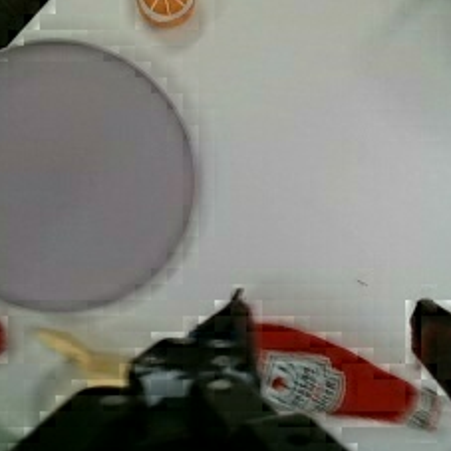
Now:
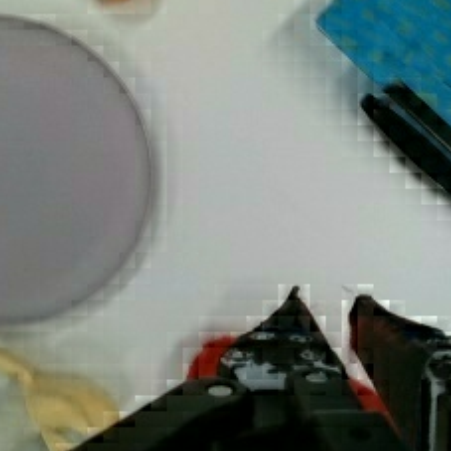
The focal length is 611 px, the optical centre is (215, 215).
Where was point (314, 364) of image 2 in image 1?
on the gripper
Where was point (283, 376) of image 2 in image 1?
on the gripper
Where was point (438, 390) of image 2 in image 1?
on the gripper
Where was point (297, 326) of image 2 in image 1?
on the gripper
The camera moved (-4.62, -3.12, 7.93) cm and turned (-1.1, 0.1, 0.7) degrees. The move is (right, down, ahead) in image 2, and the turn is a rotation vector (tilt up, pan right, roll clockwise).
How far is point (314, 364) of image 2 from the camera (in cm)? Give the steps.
Same point in image 1: it moves with the camera, so can't triangulate
Depth by eye ≈ 12.0 cm
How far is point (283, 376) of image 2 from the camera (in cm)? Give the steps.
Same point in image 1: it moves with the camera, so can't triangulate
Depth by eye ≈ 11.4 cm
